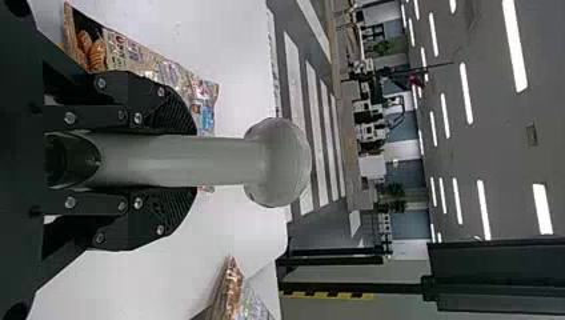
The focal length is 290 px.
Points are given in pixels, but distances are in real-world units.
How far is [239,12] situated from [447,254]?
4.896 feet

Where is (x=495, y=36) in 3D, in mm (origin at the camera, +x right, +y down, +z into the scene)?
(3103, -1823, 4279)

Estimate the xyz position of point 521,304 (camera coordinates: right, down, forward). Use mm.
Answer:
(1112, 692, 1362)

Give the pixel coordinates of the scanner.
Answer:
(200, 160)

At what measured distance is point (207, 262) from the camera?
444 mm

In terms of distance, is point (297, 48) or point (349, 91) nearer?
point (297, 48)

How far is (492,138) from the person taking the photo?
4.838 m

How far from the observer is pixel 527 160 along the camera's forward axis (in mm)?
3713

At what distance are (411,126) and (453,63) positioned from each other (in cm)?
898.4

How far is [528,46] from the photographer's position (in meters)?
3.348

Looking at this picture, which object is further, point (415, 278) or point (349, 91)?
point (349, 91)

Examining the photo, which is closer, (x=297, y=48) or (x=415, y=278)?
(x=415, y=278)

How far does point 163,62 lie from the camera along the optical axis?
0.337 m

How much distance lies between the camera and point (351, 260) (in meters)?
2.252

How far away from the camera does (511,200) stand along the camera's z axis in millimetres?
4387

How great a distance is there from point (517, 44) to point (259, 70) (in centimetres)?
421.8

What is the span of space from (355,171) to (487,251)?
605.5 centimetres

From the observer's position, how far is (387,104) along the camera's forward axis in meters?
11.183
